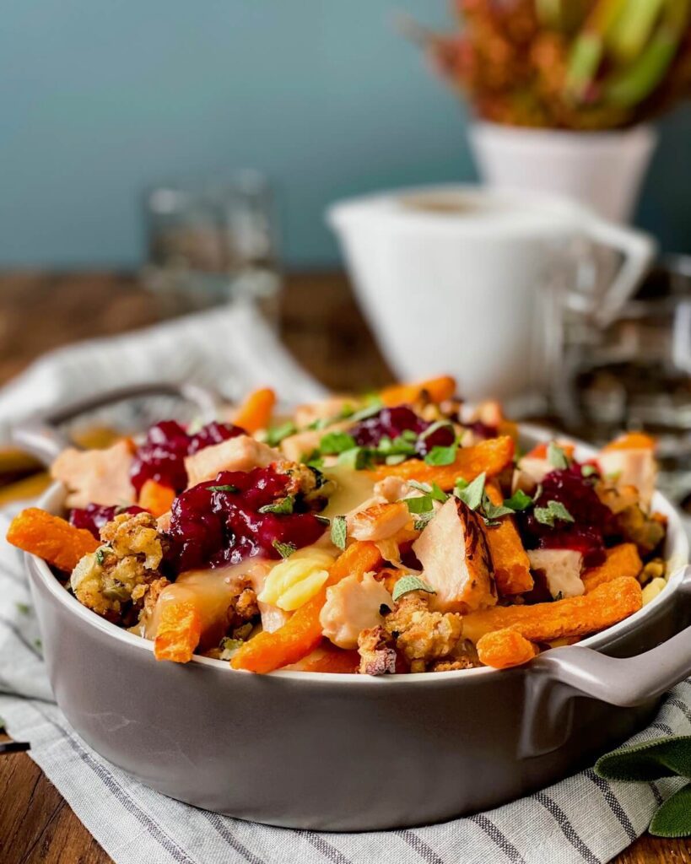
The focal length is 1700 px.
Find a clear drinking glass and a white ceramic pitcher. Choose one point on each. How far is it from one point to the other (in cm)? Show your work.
Clear drinking glass: pixel (213, 244), depth ~ 96.8 cm
White ceramic pitcher: pixel (480, 279), depth ~ 82.0 cm
Offset in the image plane ~ 14.4 cm
Depth offset = 96.8 - 82.0 = 14.8 cm
Total distance = sqrt(offset in the image plane**2 + depth offset**2) = sqrt(14.4**2 + 14.8**2) = 20.6 cm
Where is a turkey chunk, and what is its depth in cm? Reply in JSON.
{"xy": [456, 560], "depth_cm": 51.3}
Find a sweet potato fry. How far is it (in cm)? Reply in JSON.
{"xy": [559, 614], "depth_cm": 52.0}
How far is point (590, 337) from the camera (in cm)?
79.8
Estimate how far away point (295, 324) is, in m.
1.00
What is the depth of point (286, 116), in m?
1.08
